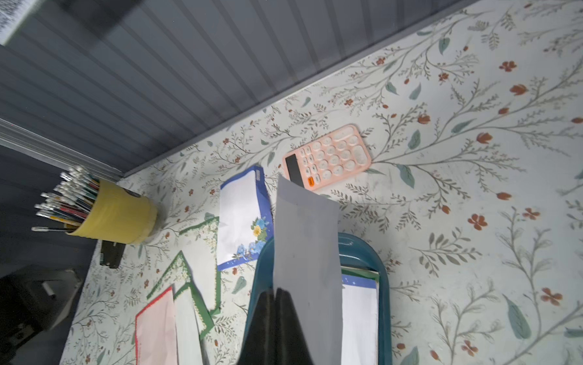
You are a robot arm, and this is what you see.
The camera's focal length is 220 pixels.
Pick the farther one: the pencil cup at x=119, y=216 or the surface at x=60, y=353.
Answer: surface at x=60, y=353
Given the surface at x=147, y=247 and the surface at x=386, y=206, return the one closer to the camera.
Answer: surface at x=386, y=206
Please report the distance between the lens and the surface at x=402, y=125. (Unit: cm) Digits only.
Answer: 35.8
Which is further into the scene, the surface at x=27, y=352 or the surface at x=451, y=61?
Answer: surface at x=27, y=352
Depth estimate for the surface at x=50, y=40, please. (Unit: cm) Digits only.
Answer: 38.1
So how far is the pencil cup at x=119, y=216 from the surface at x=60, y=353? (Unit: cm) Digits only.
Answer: 42.5
